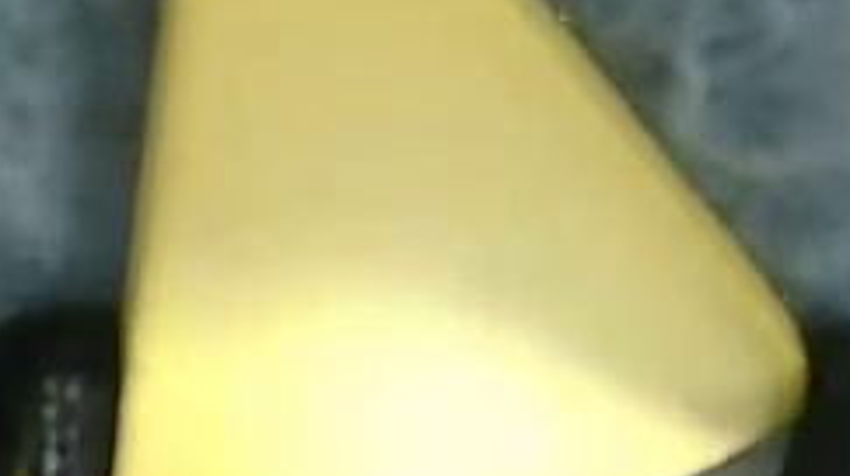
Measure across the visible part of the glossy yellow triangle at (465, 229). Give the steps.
Real span ≈ 4.0 cm
Edge pixels: (139, 189), (753, 266)
Span in the image = sqrt((753 - 139)^2 + (266 - 189)^2) = 619 px
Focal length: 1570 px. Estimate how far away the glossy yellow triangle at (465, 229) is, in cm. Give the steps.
Distance = focal length * real span / span in the image = 1570 * 4.0 / 619 = 10.1 cm
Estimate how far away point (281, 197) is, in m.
0.097
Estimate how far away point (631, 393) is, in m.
0.105
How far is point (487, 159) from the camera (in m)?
0.095
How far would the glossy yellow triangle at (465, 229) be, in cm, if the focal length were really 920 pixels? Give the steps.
Distance = focal length * real span / span in the image = 920 * 4.0 / 619 = 5.9 cm
